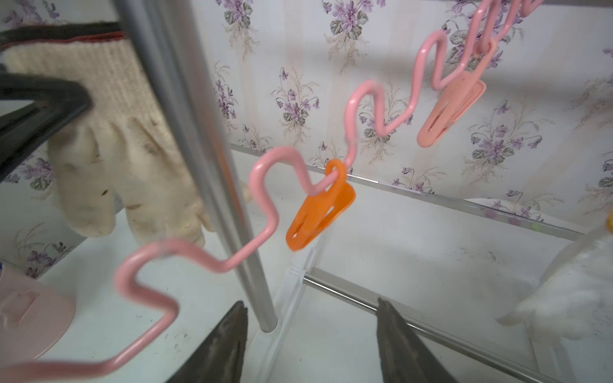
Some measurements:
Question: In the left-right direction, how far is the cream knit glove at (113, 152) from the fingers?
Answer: 138 mm left, approximately.

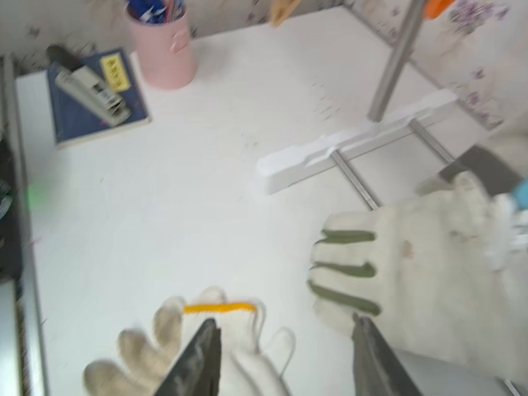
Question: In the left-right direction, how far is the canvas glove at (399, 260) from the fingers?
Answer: 112 mm right, approximately.

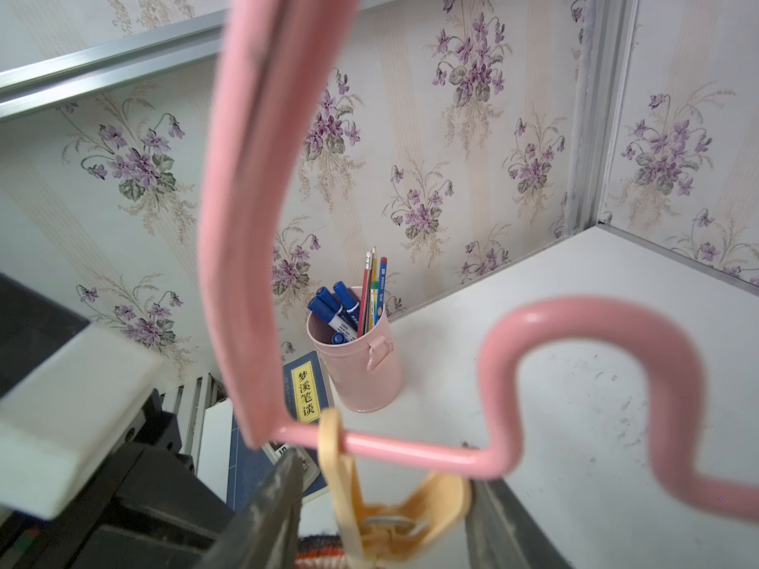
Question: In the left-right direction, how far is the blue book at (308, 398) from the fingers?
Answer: 92 mm left, approximately.

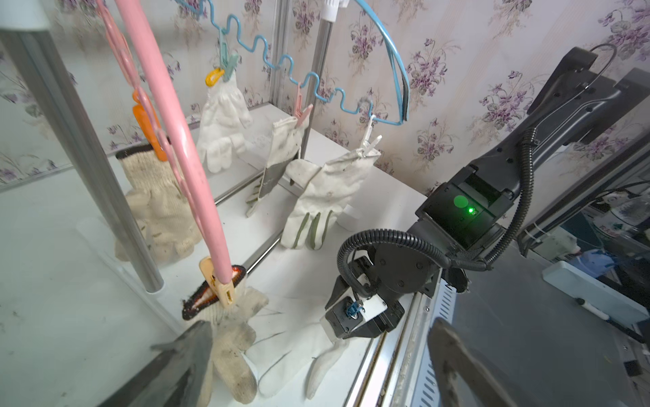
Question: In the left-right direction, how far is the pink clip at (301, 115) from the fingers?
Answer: 36 mm left, approximately.

